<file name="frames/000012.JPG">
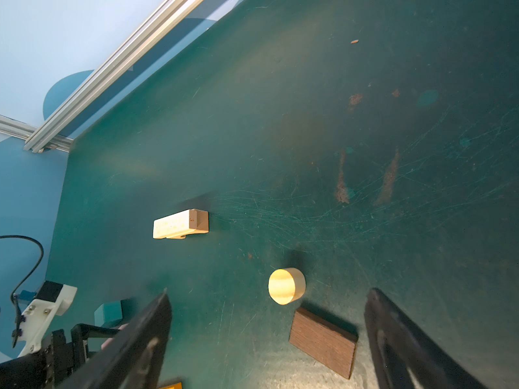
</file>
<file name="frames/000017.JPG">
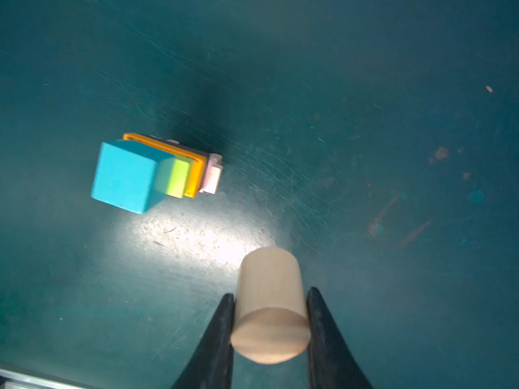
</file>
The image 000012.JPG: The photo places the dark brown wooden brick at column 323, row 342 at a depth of 8.4 inches.
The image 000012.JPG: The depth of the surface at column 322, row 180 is 10.0 inches.
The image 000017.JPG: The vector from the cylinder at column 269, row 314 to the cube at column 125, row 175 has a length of 4.0 inches.
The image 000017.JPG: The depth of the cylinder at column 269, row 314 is 2.7 inches.
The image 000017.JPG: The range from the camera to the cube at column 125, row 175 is 4.6 inches.
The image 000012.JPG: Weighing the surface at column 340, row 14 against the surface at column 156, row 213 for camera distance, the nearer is the surface at column 340, row 14.
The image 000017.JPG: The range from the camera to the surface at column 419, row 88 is 8.8 inches.
